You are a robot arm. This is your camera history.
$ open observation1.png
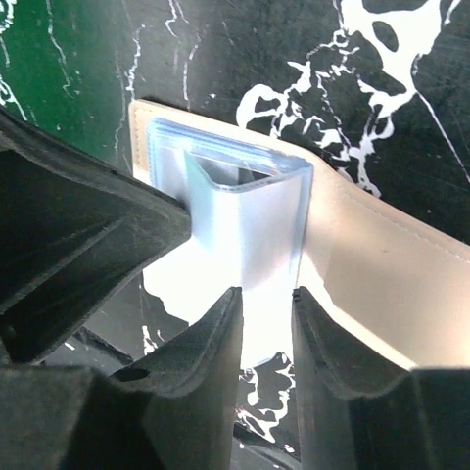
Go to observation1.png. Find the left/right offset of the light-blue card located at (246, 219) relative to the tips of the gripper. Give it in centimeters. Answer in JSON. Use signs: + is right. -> {"right_cm": -0.6}
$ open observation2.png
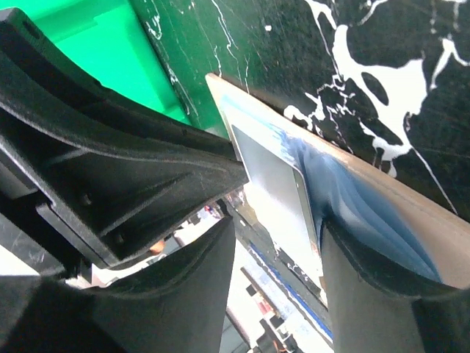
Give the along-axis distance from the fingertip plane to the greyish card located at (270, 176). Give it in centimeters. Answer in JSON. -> {"value_cm": 2.1}
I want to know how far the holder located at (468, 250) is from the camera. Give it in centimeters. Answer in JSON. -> {"value_cm": 8.1}
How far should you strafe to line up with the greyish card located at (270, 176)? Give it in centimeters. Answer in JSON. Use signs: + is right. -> {"right_cm": -0.3}
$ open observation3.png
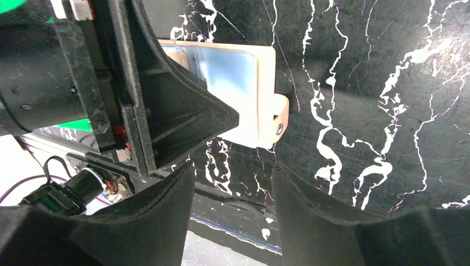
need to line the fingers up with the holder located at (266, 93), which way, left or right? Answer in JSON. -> {"value": "right"}
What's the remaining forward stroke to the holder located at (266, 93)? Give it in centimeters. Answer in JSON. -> {"value_cm": 8.6}
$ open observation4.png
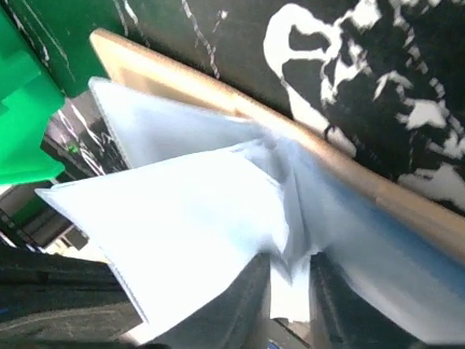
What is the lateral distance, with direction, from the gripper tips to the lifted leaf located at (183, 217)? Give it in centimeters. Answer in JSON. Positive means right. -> {"right_cm": -2.8}
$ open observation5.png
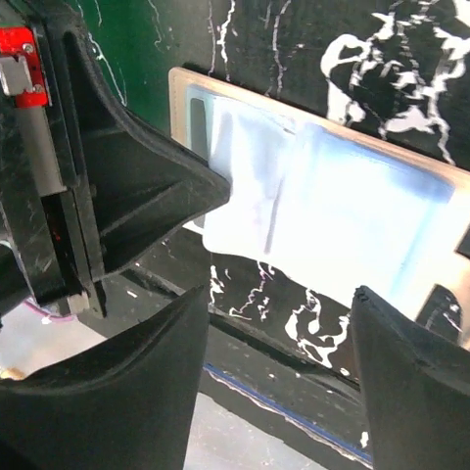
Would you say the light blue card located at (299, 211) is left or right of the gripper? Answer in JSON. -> {"value": "right"}
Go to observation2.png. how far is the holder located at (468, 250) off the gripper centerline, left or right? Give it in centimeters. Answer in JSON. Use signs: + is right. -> {"right_cm": 5.0}
